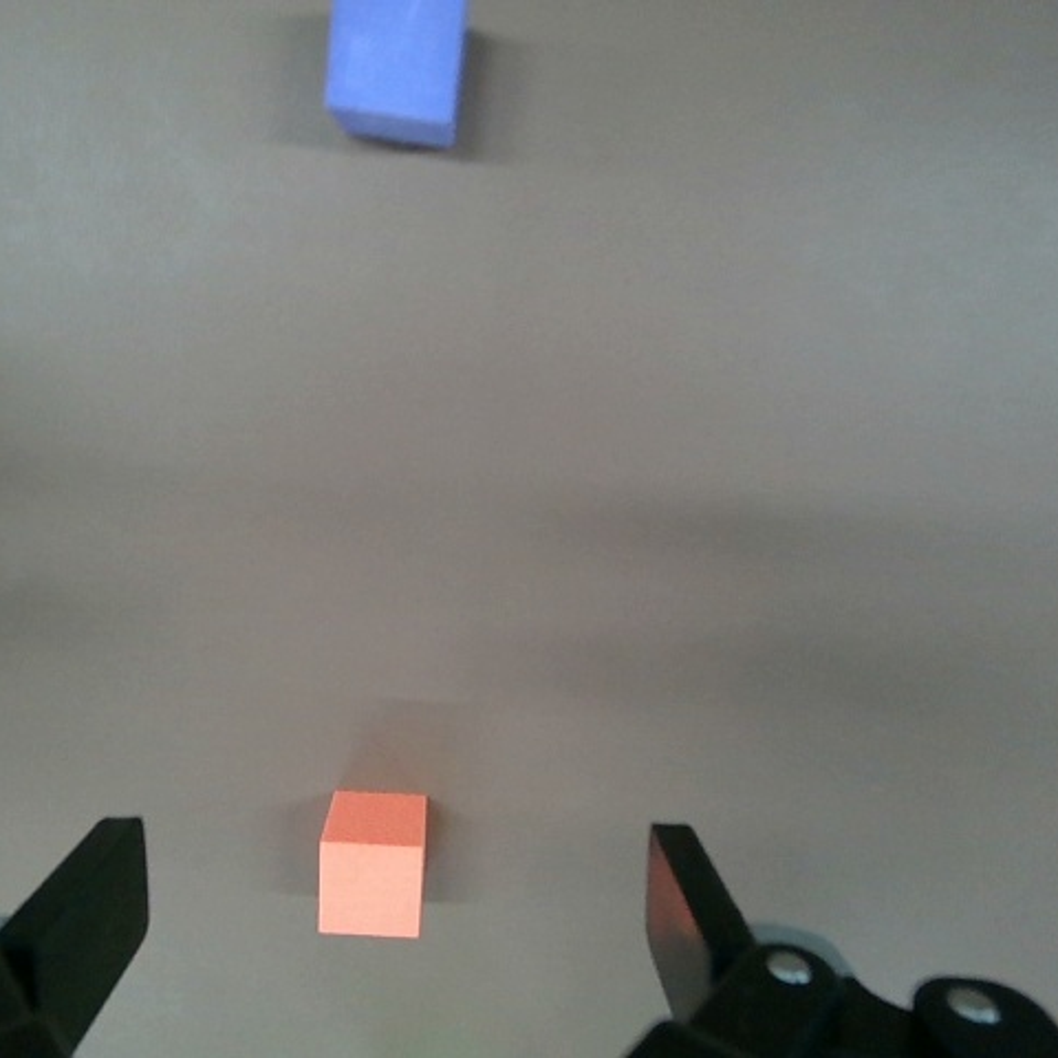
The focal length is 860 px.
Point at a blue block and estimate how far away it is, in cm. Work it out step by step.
Position in the image: (395, 49)
Opposite edges: (329, 64), (459, 74)
Size in the image = √((459 − 329)² + (74 − 64)²) = 130 px
Real size ≈ 6.0 cm
Distance = focal length × real size ÷ size in the image = 860 × 6.0 ÷ 130 = 39.7 cm
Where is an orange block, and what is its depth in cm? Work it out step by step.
Position in the image: (375, 832)
Opposite edges: (368, 935), (376, 792)
Size in the image = √((376 − 368)² + (935 − 792)²) = 143 px
Real size ≈ 8.2 cm
Distance = focal length × real size ÷ size in the image = 860 × 8.2 ÷ 143 = 49.3 cm
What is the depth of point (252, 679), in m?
0.53
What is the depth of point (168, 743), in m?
0.54
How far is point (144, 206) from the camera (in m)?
0.46
